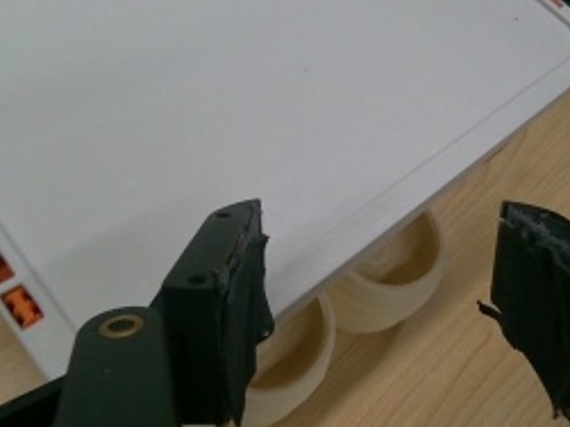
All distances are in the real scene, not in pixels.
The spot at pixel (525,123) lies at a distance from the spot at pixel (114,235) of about 14.1 cm.
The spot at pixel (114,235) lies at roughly 12.5 cm from the camera.
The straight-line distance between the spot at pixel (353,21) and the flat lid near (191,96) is 7.1 cm.
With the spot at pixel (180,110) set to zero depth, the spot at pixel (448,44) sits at 3.5 cm.
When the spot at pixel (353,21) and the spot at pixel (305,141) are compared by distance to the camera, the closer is the spot at pixel (305,141).
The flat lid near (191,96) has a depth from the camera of 15.2 cm.
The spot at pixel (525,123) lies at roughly 17.1 cm from the camera.
